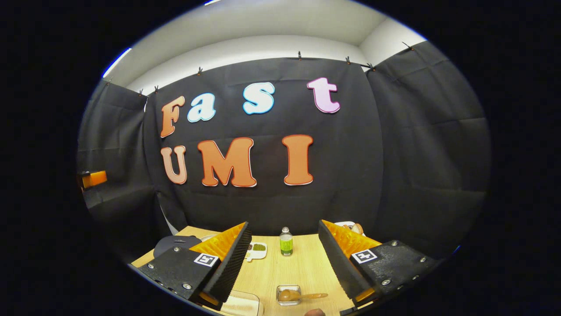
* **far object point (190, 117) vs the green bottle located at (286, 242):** point (190, 117)
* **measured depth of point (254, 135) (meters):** 0.79
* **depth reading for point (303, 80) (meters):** 0.77
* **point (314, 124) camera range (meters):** 0.79
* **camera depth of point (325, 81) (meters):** 0.77
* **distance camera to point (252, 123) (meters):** 0.78
